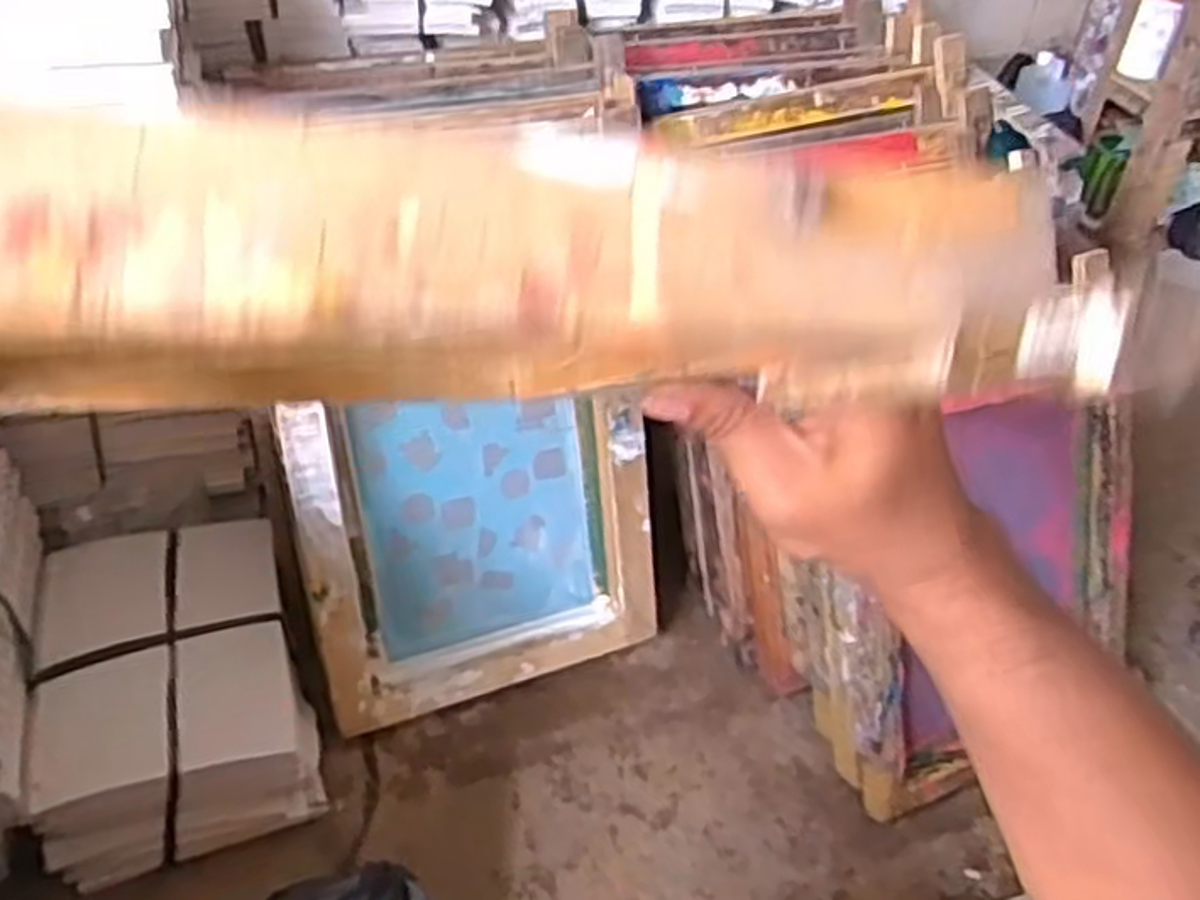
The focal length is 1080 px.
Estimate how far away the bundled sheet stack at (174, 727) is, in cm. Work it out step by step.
Edge pixels: (150, 530), (150, 873)
Physical size ≈ 30.6 cm
Size in pixels = 873 - 530 = 343 px
Distance = focal length · physical size / size in pixels = 1080 · 30.6 / 343 = 96.3 cm
